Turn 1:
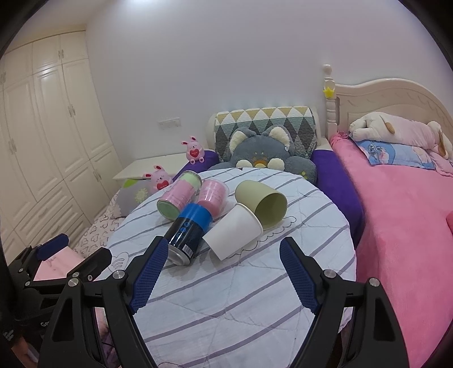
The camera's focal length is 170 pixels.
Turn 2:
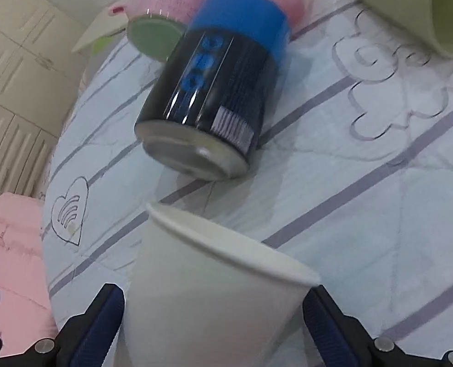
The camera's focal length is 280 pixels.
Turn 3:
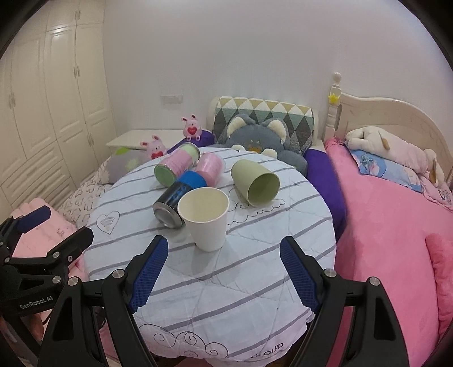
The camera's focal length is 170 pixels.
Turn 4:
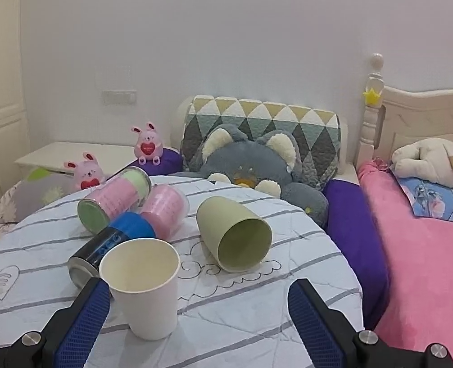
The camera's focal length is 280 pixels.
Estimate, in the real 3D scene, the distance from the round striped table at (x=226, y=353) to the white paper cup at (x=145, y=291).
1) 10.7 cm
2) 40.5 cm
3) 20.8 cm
1)
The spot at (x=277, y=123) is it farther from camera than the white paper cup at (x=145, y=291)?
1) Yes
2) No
1)
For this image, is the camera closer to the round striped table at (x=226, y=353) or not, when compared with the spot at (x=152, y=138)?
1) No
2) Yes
2)
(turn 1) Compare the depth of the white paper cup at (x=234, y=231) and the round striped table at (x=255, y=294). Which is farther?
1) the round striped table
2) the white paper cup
2)
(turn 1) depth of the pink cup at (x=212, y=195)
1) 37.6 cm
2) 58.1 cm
1)
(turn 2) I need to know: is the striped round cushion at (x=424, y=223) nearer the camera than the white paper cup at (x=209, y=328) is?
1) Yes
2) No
2)
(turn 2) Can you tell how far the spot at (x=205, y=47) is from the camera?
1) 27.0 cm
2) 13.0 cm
2)
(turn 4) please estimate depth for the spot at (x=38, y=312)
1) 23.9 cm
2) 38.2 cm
1)
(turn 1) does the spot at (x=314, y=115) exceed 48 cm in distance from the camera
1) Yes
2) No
1)
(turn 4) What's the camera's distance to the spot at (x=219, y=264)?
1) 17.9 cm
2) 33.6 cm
2)
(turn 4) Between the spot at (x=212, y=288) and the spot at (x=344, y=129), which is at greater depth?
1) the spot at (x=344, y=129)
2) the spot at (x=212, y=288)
1)
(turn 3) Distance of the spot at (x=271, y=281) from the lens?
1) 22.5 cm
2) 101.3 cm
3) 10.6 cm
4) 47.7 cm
1)
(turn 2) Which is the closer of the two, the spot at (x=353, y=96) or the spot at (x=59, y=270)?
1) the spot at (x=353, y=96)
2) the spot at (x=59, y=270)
1)
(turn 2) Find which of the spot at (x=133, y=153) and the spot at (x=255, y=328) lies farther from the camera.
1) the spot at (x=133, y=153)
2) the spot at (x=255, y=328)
1)
